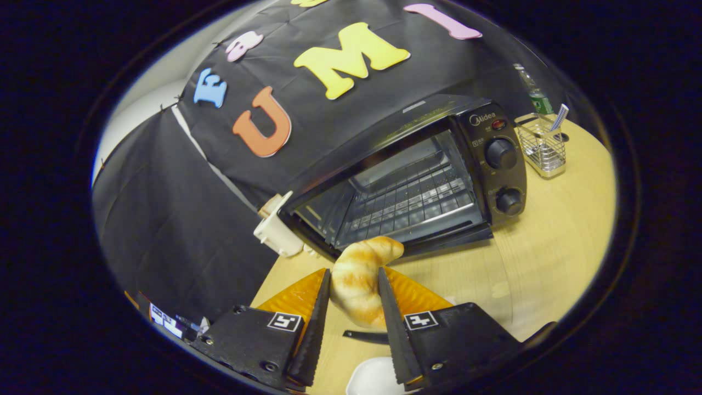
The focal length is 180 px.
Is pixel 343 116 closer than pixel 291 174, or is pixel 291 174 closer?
pixel 343 116

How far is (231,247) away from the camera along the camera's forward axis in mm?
778

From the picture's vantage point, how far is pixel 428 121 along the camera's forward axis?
14.8 cm

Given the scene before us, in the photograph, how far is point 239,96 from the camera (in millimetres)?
493

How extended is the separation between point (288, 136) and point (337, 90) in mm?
273

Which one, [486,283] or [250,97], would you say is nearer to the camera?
[486,283]

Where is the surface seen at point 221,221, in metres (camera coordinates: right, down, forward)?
(-0.661, 0.117, 0.705)

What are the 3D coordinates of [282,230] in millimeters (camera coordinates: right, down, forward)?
(-220, 102, 519)

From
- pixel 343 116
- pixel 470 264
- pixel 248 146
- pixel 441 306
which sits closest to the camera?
pixel 441 306

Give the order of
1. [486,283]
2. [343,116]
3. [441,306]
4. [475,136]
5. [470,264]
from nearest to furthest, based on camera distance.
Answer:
[441,306] < [475,136] < [486,283] < [470,264] < [343,116]

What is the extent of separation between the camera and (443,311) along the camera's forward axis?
0.200ft

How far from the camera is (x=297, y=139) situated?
608mm

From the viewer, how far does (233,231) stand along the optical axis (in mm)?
734

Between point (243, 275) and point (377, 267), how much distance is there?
1.039 metres

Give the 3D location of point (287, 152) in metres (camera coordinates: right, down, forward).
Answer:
(-0.257, -0.224, 0.642)

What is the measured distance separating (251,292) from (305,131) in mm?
1020

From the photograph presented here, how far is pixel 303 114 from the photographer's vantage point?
552mm

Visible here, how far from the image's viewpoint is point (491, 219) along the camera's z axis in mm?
189

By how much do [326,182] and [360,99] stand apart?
453 mm

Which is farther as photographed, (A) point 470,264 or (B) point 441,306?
(A) point 470,264

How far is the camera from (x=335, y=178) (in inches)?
8.28

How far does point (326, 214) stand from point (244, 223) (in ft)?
2.036

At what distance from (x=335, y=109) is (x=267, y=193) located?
502 millimetres
